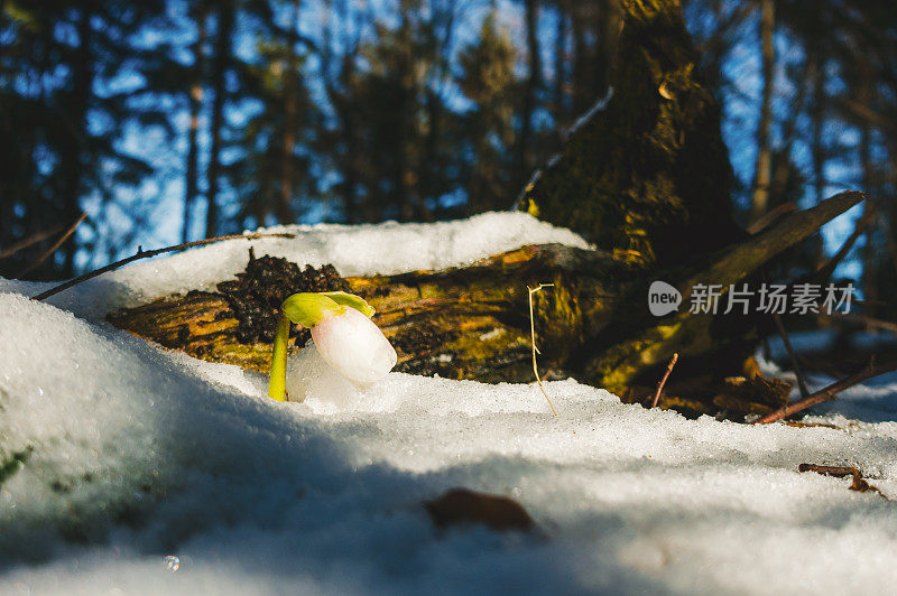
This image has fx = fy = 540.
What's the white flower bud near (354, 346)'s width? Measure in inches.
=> ~1.0 inches
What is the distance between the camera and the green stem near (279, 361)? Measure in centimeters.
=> ~24.5 centimeters
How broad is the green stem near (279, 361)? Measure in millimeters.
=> ~7 millimeters
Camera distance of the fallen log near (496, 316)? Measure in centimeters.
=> ~31.8 centimeters
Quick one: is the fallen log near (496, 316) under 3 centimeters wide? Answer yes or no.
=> no
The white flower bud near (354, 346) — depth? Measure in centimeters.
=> ~23.4 centimeters
